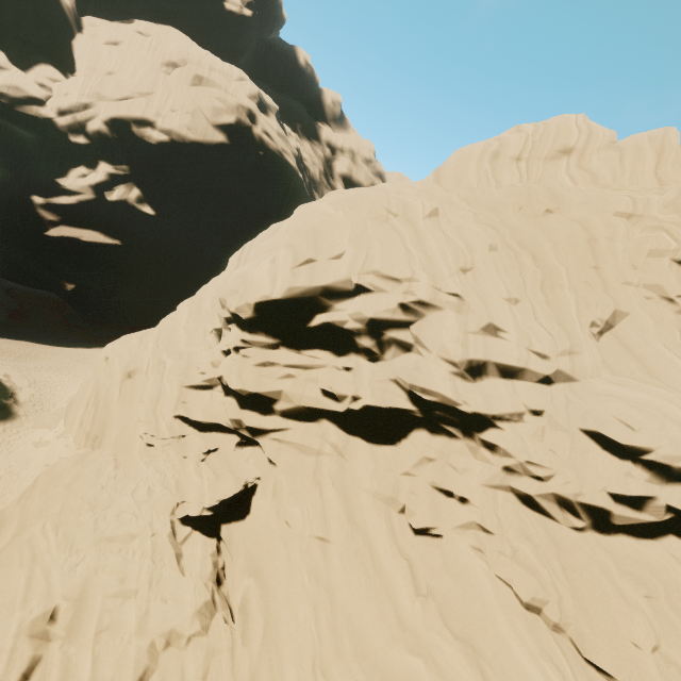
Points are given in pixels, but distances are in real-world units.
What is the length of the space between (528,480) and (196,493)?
1432 centimetres

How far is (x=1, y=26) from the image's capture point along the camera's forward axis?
41188mm

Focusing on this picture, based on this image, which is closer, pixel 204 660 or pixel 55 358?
pixel 204 660

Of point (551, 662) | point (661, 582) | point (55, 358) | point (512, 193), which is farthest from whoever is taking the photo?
point (55, 358)

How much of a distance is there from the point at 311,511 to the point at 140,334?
21317 millimetres

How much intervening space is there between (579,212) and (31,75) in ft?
197

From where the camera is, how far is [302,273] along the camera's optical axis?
15359 millimetres

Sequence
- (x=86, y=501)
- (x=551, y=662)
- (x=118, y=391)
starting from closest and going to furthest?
(x=551, y=662) → (x=86, y=501) → (x=118, y=391)

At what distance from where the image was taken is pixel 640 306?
16.2 metres

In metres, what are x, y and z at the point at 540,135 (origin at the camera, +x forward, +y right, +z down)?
(23.02, 13.49, -13.85)

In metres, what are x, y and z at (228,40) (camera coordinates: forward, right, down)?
(60.03, -19.79, -52.81)

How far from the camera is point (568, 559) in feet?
39.7

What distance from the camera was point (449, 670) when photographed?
10.3 metres

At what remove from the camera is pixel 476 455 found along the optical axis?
14.1m

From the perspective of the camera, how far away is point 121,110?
41.2m

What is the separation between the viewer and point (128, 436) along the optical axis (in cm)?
2047

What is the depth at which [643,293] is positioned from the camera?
16.5m

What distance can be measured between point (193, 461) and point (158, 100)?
47.8m

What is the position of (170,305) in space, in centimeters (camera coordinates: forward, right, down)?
(5291, -2637, -537)

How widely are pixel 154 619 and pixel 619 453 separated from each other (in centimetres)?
1715

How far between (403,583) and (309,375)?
918cm

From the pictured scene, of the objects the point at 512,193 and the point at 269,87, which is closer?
the point at 512,193

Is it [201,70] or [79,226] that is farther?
[201,70]
